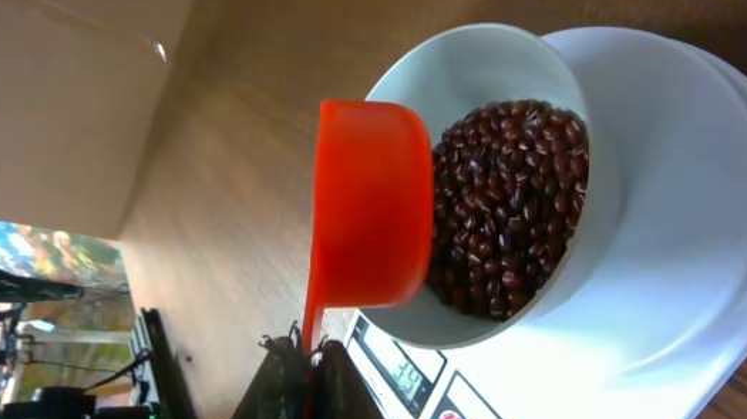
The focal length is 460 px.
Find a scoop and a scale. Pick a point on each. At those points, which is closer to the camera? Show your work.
Scoop: at (374, 171), depth: about 10.5 cm
Scale: at (596, 378), depth: about 15.9 cm
Comparison: 10.5 < 15.9
Closer to the camera: scoop
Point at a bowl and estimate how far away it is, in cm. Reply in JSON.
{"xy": [483, 64], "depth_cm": 18.5}
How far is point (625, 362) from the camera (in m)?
0.150
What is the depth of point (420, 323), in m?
0.180
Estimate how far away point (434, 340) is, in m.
0.160
